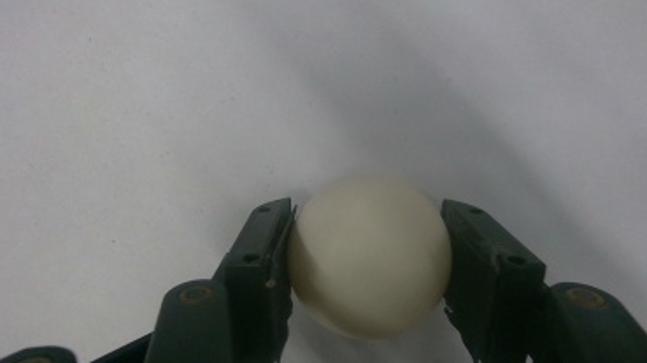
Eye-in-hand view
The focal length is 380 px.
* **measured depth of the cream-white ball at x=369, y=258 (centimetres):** 7.9
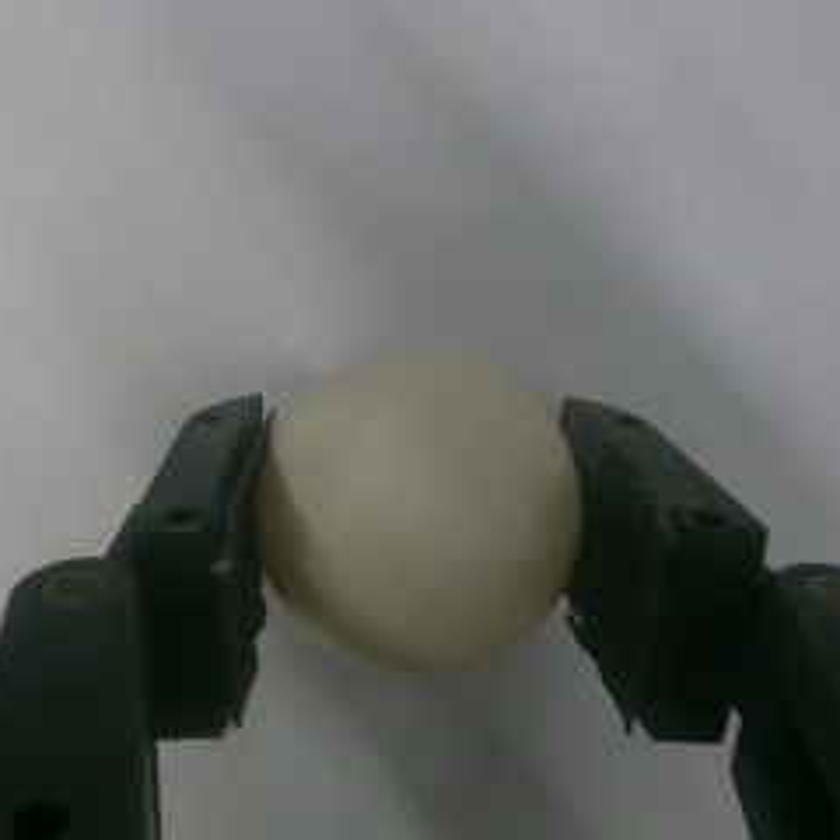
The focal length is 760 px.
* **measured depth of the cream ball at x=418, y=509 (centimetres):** 7.2
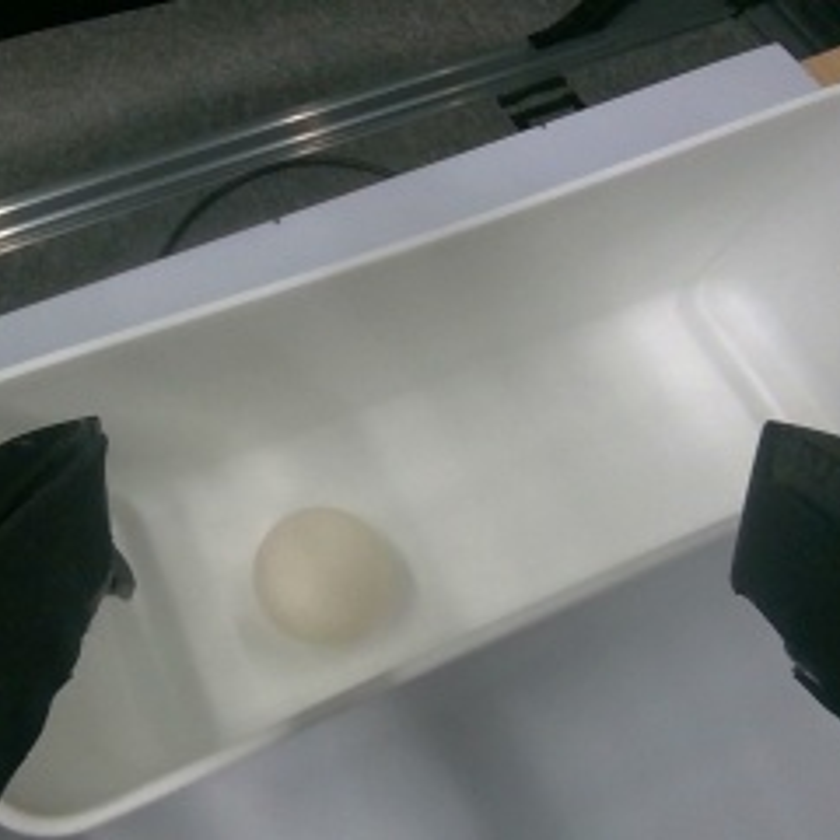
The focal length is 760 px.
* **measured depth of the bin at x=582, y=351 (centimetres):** 28.3
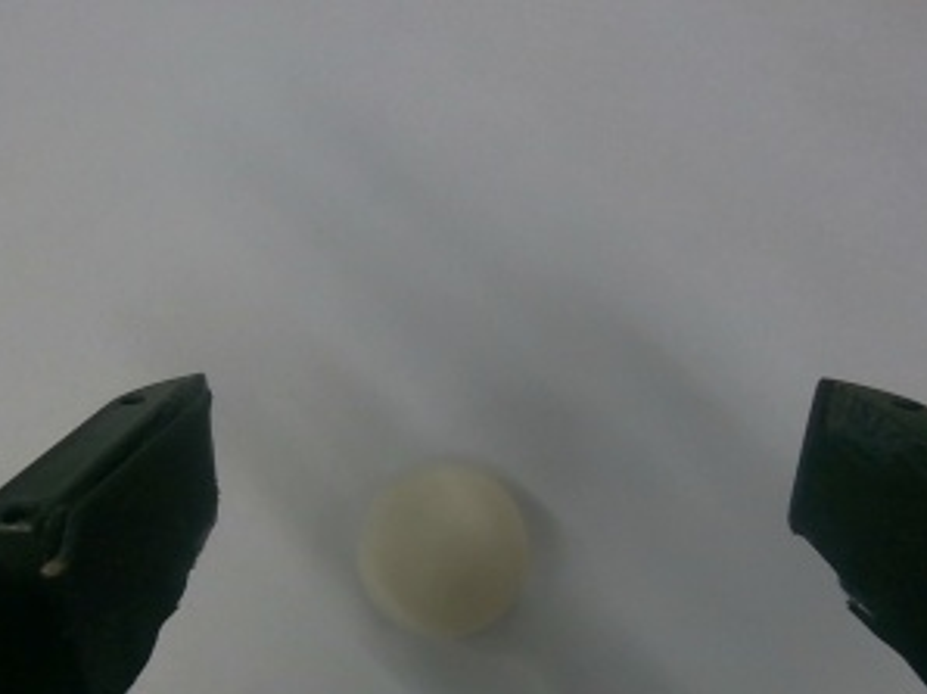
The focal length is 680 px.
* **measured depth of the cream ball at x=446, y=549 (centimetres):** 18.1
